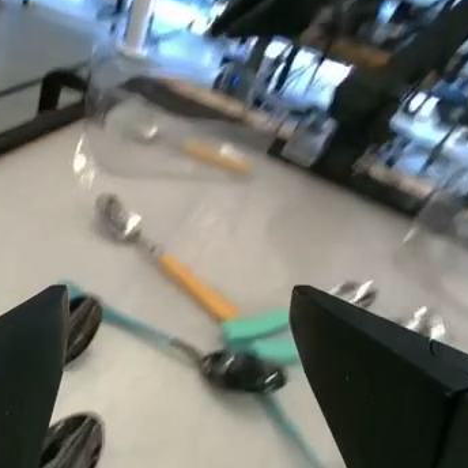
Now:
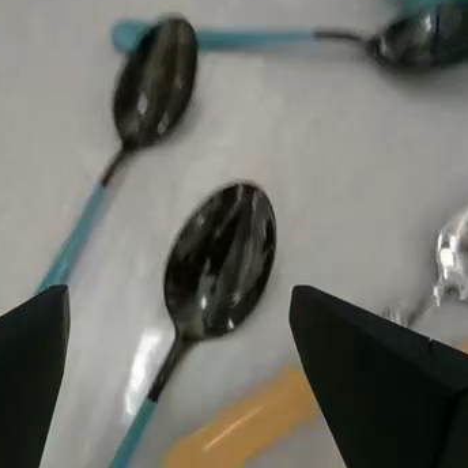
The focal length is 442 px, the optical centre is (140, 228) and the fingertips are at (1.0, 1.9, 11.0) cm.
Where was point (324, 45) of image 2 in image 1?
[173, 349]
